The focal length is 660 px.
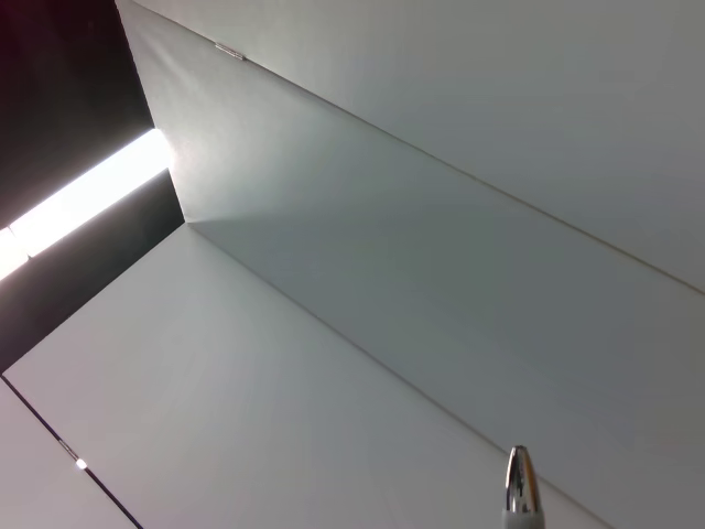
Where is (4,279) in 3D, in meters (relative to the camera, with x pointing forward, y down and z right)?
(2.657, 0.053, -1.399)

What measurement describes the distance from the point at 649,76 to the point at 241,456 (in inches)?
26.75

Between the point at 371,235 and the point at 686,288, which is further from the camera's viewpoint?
the point at 371,235

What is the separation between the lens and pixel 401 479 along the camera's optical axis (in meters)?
0.83

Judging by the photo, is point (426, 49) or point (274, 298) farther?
point (274, 298)

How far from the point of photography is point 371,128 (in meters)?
0.63

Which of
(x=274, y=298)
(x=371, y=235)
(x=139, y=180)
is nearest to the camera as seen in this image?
(x=371, y=235)

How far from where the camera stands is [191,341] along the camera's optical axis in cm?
100.4

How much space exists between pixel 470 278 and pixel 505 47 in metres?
0.26

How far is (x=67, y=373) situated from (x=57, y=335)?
3.08 inches

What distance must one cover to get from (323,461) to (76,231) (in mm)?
2299

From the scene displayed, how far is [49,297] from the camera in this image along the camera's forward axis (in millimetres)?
2849

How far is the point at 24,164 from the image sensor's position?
8.630 feet

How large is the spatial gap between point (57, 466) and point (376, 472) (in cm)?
42.5

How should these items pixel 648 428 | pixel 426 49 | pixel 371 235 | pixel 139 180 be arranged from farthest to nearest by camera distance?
pixel 139 180
pixel 371 235
pixel 648 428
pixel 426 49

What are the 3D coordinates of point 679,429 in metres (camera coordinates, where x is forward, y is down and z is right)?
(0.586, 0.142, 0.278)

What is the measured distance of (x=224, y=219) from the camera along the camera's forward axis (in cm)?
102.0

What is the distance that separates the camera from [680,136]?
415 mm

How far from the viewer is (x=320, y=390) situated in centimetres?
92.4

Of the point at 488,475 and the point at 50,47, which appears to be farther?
the point at 50,47

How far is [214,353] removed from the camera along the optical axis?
98.5 centimetres

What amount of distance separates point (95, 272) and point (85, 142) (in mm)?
568

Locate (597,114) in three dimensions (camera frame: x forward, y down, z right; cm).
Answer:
(44.6, -10.1, 15.8)
